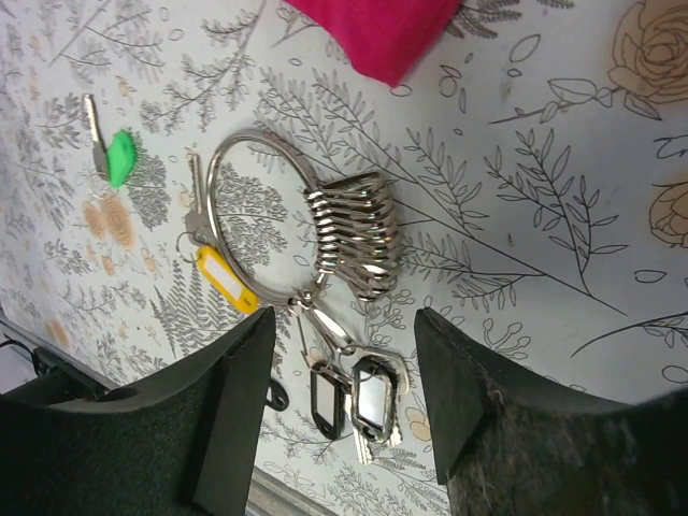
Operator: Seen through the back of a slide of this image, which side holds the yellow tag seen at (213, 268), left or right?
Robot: Right
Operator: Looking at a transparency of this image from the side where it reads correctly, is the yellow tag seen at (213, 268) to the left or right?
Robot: Left
